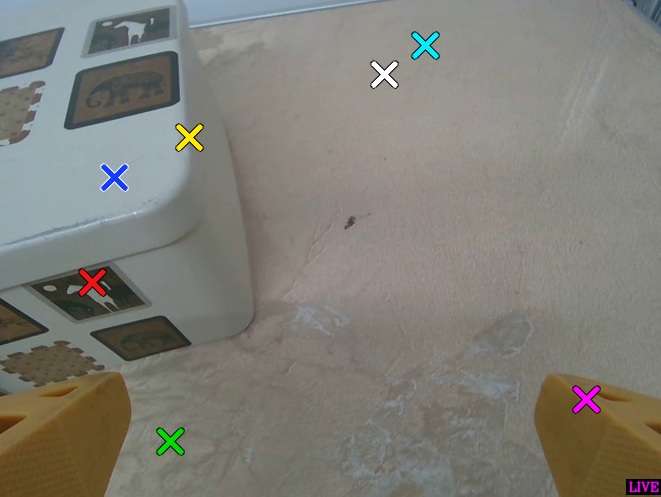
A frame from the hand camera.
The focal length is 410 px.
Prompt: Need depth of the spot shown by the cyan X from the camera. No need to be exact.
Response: 301 mm.

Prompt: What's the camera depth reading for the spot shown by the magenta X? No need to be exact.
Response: 77 mm.

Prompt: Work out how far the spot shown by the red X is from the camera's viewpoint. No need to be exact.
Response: 126 mm.

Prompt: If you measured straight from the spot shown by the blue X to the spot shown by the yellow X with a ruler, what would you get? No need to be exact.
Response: 26 mm.

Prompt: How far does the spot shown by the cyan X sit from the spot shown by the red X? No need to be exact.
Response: 278 mm.

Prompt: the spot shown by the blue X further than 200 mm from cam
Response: No.

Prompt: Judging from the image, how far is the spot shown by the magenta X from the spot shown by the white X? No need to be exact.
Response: 254 mm.

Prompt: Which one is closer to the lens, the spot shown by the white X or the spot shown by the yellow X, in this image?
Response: The spot shown by the yellow X.

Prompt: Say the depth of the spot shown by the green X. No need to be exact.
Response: 151 mm.

